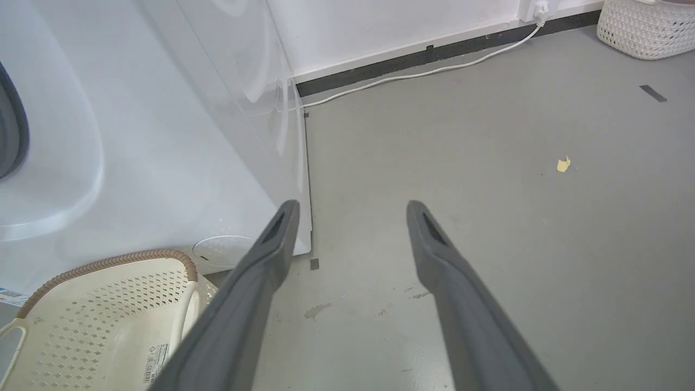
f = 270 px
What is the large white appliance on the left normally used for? It is normally used for washing clothes.
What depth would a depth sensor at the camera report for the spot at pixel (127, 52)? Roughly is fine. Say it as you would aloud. Eighteen centimetres
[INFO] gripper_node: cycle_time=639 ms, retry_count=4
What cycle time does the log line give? 639 ms
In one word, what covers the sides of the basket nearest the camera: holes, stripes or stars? Holes
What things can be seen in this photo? Washing machine, two baskets, white cord, plug, yellow scrap, gripper fingers
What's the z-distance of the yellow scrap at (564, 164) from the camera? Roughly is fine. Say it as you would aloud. Fifty centimetres
